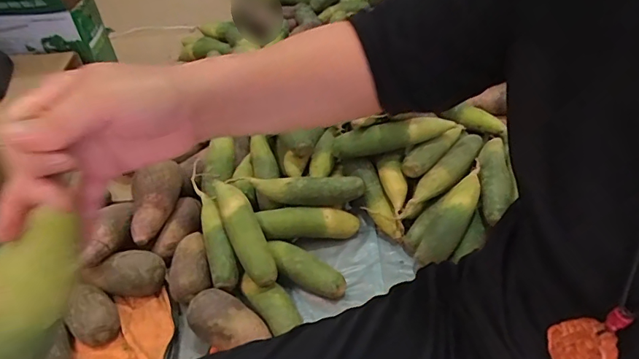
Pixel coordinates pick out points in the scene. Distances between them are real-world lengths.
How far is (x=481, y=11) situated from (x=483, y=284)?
208 millimetres

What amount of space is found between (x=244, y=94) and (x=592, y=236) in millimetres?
225

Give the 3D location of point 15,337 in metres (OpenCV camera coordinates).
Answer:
(-0.183, 0.095, 0.280)

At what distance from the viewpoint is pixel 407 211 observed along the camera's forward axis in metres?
0.886

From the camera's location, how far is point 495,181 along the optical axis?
2.812 ft

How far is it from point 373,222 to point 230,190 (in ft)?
0.945

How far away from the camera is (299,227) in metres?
0.877

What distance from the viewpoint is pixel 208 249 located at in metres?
0.824

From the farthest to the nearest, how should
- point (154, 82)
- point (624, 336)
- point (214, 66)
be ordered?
point (214, 66)
point (154, 82)
point (624, 336)

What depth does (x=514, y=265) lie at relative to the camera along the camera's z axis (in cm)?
32.6

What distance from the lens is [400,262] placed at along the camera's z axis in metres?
0.871

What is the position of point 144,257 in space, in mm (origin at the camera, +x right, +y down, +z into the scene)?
(-313, 140, 828)

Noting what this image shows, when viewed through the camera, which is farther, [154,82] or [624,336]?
[154,82]

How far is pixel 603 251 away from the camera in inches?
9.08

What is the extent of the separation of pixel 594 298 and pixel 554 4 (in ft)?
0.504

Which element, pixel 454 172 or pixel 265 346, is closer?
pixel 265 346

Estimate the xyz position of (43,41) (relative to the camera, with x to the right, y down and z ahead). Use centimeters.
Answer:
(-70.7, -35.2, 118.9)

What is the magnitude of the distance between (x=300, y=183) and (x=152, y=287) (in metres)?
0.321

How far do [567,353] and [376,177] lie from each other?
681mm

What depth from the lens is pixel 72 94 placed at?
0.258m

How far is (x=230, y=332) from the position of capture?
0.722 metres

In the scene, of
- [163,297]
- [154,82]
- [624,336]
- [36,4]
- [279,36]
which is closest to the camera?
[624,336]

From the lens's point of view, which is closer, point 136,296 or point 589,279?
point 589,279
